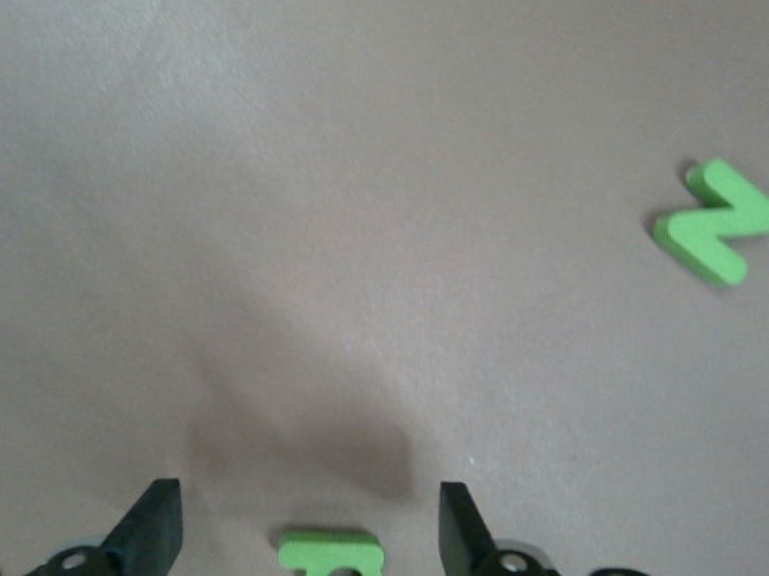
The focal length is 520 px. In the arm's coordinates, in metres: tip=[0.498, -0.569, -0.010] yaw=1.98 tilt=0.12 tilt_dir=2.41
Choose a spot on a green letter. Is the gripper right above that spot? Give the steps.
Green letter: at (334, 573)
Going straight down, the gripper lands at: (309, 517)
Offset right in the picture ≈ 0.007 m
Offset up in the picture ≈ -0.016 m
Picture right, in the arm's axes = (cos(yaw), sin(yaw)) = (cos(1.98), sin(1.98)) = (-0.398, 0.917)
Picture up, in the arm's axes = (-sin(yaw), cos(yaw)) = (-0.917, -0.398)
Move = offset right * picture right + offset up * picture up = 0.007 * (-0.398, 0.917) + (-0.016) * (-0.917, -0.398) = (0.012, 0.013) m
Goal = tip + move = (0.498, -0.569) + (0.012, 0.013) = (0.510, -0.556) m
Length of the move = sqrt(0.012^2 + 0.013^2) = 0.018 m
Lined up (within 0.02 m)? 0.018 < 0.02, so yes
